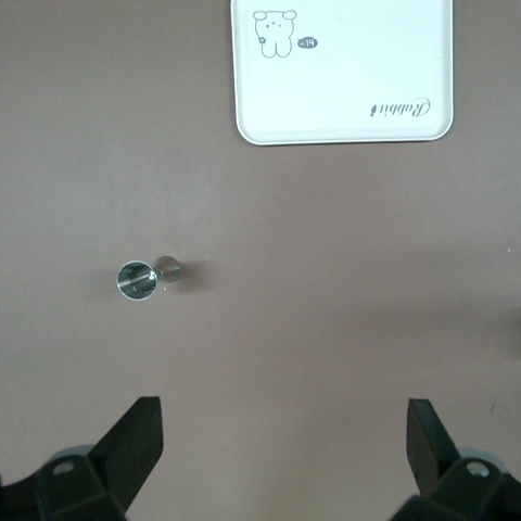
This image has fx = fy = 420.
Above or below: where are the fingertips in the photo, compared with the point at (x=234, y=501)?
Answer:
above
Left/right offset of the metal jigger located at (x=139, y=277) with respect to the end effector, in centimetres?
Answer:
left 20.2 centimetres
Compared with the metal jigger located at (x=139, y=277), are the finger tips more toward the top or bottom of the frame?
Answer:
bottom
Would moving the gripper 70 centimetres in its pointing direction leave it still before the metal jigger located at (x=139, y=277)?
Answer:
no
